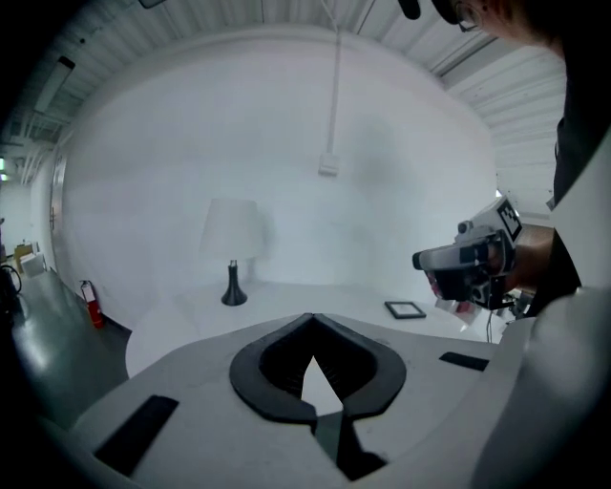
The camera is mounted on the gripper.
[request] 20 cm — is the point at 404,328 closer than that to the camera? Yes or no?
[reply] No
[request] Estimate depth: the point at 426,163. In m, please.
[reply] Approx. 0.679 m
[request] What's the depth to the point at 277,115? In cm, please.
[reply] Approx. 54.8 cm
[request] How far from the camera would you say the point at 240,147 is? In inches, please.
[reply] Approx. 22.0 in
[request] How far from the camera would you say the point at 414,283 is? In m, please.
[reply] Approx. 0.809 m
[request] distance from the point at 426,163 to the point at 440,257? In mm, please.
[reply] Approx. 924 mm
